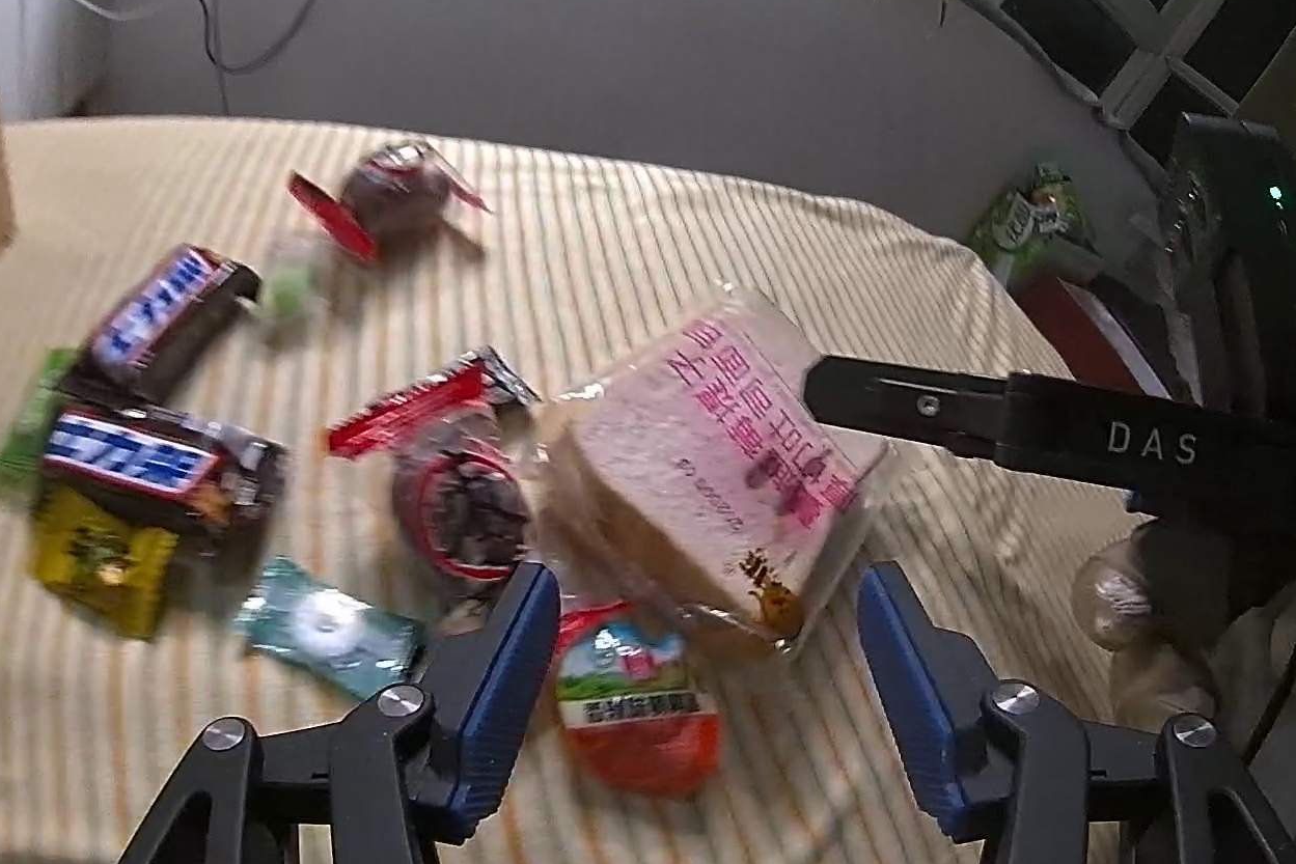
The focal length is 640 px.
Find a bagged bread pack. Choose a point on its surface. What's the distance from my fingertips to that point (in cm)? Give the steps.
Where the fingertips would meet: pixel (710, 577), depth ≈ 13.1 cm
Bagged bread pack: pixel (715, 458), depth ≈ 17.5 cm
Ahead = object depth - fingertip depth = 17.5 - 13.1 = 4.4 cm
Right of the fingertips ≈ 0.1 cm
Down from the fingertips ≈ -2.2 cm
Straight-line distance = √(ahead² + right² + down²) = √(4.4² + 0.1² + (-2.2)²) = 4.9 cm
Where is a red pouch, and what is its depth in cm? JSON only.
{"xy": [639, 707], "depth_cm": 13.9}
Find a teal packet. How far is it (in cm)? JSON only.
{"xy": [331, 630], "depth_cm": 12.8}
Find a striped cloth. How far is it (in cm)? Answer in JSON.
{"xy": [829, 863], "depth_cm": 14.3}
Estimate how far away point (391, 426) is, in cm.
15.3
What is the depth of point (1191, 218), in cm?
14.4
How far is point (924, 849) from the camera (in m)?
0.154
